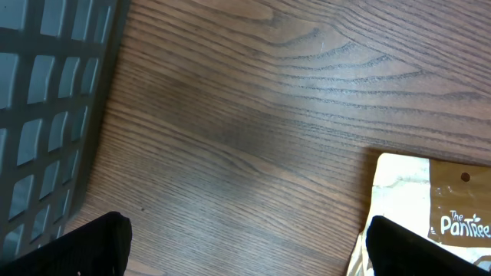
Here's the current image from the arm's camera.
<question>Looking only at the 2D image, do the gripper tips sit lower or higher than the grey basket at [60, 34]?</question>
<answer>lower</answer>
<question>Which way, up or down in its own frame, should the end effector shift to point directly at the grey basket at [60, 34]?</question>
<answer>up</answer>
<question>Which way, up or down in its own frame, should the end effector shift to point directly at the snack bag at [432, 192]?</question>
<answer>down</answer>
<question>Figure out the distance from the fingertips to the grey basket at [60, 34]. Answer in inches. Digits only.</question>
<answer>5.4</answer>
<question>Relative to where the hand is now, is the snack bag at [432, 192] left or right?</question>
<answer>right</answer>
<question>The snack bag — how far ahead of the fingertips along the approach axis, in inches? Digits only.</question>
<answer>3.5</answer>
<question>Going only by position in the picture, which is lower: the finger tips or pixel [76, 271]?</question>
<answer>pixel [76, 271]</answer>
